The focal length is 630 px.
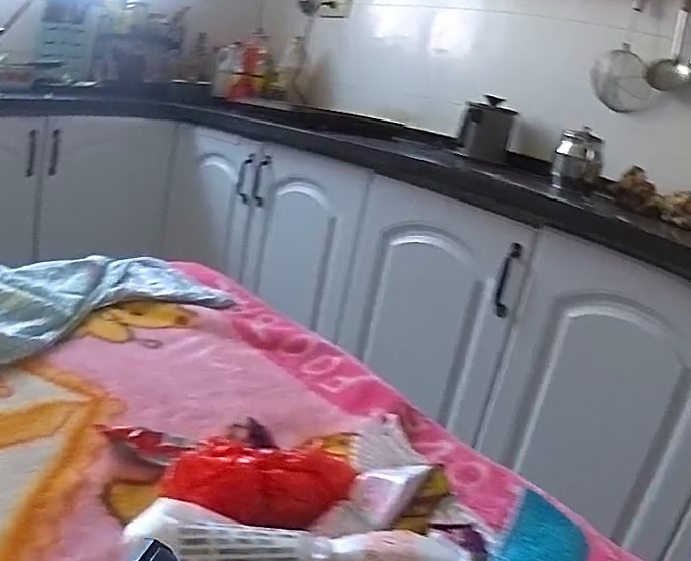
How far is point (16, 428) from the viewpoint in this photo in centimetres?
40.8

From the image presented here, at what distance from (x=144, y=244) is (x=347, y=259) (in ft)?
2.716

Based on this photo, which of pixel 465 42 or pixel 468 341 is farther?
pixel 465 42

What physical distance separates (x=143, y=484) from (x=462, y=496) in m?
0.230

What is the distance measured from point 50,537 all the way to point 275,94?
201.0 centimetres

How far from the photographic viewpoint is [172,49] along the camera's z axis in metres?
2.170

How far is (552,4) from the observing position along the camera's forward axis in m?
1.517

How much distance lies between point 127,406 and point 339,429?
0.174 m

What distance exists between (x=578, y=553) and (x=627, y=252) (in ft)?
2.180

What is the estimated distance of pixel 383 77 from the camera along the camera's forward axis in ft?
6.488

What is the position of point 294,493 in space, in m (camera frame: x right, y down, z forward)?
(-0.029, 0.114, 0.324)

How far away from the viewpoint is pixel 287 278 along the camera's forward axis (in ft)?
4.852

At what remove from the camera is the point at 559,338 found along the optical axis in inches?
37.86

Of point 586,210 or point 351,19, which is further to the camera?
point 351,19

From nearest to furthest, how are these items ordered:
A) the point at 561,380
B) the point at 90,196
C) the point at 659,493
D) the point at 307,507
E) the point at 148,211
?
1. the point at 307,507
2. the point at 659,493
3. the point at 561,380
4. the point at 90,196
5. the point at 148,211

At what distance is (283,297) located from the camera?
149.2cm

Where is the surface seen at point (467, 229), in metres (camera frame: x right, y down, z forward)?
(0.213, -0.093, 1.088)

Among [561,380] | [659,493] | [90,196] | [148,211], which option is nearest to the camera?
[659,493]

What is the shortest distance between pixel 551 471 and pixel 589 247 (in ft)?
1.259

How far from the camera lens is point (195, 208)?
1.762 m

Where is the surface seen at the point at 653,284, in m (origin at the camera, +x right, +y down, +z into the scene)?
(0.448, -0.006, 0.840)

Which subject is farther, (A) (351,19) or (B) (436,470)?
(A) (351,19)

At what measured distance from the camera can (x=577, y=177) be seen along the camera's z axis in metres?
1.253
